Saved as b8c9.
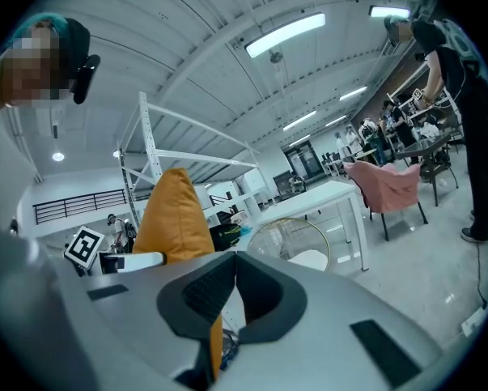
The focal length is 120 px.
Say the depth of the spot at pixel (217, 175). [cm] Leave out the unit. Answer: 168.6
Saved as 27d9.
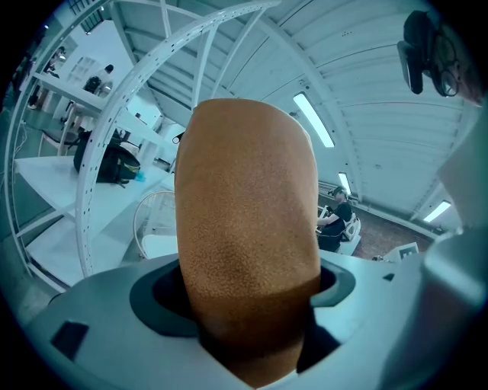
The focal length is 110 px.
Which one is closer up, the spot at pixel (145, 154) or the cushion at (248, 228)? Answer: cushion at (248, 228)
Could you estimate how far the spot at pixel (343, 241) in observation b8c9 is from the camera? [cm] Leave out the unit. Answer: 127.7
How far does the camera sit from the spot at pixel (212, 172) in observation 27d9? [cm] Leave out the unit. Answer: 6.8
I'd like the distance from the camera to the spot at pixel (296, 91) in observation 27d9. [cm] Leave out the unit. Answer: 154.5
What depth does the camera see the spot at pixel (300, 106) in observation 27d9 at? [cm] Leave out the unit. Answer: 143.7
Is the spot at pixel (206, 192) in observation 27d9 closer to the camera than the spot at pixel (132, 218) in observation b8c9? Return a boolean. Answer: true
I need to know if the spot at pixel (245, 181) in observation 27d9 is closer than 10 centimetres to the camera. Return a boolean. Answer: true
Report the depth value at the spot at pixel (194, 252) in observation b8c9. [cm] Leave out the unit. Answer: 16.8
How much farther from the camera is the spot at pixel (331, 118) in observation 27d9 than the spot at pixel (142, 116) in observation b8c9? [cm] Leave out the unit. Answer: 100.5
